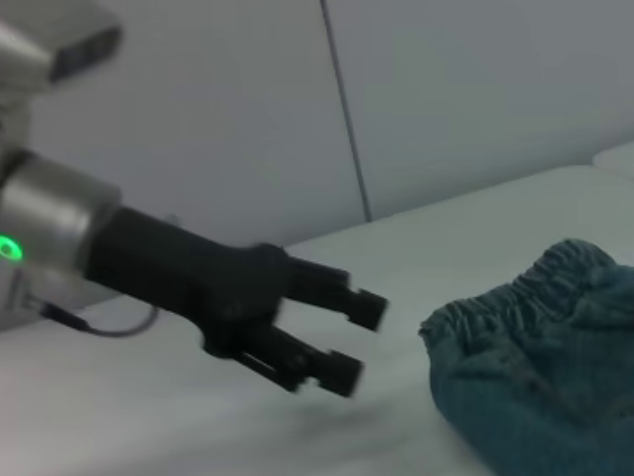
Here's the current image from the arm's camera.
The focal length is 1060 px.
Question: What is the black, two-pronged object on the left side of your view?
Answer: It is a robot gripper with two fingers.

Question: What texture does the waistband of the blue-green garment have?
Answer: Gathered and wrinkled

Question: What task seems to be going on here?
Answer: Handling a piece of clothing

Question: From the camera's point of view, which is nearer: the point at (241, 346) or the spot at pixel (536, 18)?
Answer: The point at (241, 346).

Question: How far is the spot at pixel (536, 18) from the point at (518, 74) (mm)?
Answer: ~46 mm.

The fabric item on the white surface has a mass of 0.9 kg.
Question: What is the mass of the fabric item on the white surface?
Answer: 0.9 kg

